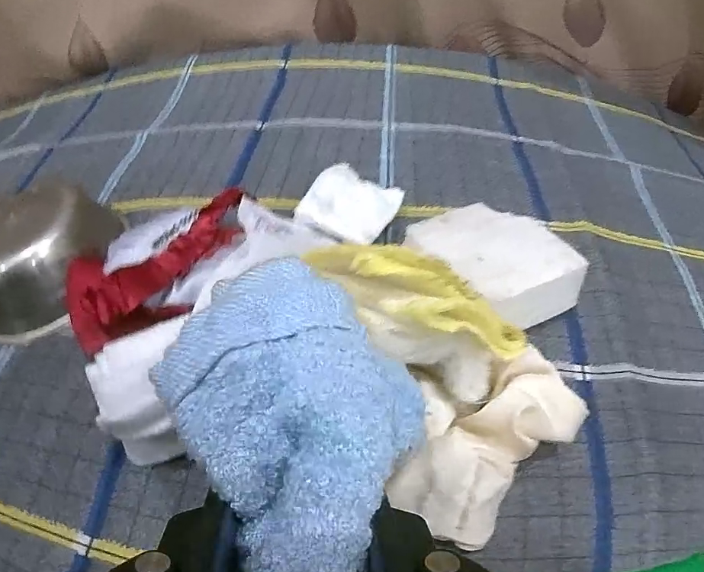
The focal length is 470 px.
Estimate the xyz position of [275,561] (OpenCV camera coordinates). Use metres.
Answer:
(-0.014, 0.055, 0.082)

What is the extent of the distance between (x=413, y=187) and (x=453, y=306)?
17.2 cm

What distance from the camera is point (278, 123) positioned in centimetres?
37.0

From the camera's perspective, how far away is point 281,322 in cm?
11.0

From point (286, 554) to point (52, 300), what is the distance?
0.717ft

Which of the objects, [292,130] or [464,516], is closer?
[464,516]

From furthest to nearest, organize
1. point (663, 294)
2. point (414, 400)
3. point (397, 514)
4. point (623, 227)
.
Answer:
point (623, 227) > point (663, 294) > point (414, 400) > point (397, 514)

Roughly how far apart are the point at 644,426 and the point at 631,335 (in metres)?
0.056

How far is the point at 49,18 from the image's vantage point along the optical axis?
15.81 inches

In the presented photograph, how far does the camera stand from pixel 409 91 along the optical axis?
404mm

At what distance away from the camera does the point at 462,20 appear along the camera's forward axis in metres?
0.430

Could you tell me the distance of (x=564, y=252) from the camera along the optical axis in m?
0.216

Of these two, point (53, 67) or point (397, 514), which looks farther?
point (53, 67)

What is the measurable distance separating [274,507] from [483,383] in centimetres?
9.9

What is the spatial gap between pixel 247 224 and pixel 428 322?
12.4 cm

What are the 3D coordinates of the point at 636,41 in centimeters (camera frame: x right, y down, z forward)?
(32.5, -28.6, 40.7)

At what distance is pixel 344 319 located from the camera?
4.60 inches

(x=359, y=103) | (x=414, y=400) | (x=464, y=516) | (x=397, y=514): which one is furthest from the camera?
(x=359, y=103)

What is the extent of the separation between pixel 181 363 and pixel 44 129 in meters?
0.464

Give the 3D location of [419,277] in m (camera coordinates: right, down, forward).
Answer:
(0.022, -0.003, 0.149)

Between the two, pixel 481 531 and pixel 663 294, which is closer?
pixel 481 531

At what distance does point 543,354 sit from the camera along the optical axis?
215 millimetres

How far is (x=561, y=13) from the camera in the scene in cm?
40.7
